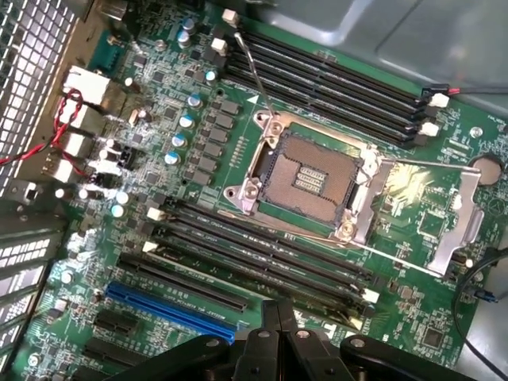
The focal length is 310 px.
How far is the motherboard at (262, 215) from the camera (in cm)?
21.7
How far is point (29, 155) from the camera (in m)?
0.175
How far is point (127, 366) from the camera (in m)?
0.202
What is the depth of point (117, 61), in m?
0.212
